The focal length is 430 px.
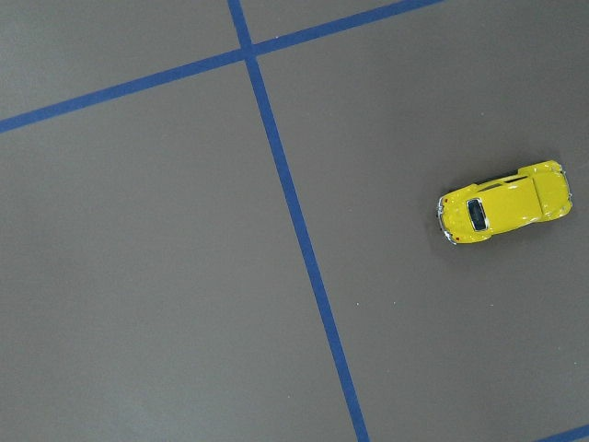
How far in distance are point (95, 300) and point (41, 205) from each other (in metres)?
0.09

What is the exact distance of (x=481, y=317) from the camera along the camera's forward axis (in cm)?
37.7

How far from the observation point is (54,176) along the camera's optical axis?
1.212ft

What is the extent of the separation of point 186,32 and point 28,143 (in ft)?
0.55

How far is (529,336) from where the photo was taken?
37.7 cm

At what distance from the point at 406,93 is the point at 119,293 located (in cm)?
30.4

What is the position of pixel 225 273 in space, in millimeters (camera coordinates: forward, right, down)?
(373, -61, 44)

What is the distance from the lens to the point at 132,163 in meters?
0.37

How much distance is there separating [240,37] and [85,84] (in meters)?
0.14

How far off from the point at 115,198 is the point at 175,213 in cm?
5.3

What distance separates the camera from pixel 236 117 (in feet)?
1.21

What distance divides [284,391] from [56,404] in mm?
202

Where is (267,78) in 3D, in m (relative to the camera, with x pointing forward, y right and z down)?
(0.368, -0.023, -0.124)

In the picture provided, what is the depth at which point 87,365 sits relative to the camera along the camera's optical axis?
375 mm

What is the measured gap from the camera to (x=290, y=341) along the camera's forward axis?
0.38m

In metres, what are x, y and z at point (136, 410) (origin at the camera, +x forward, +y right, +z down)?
(0.377, -0.139, 0.165)

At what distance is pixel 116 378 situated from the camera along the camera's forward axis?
1.232 ft

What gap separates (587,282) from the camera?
37.7 cm
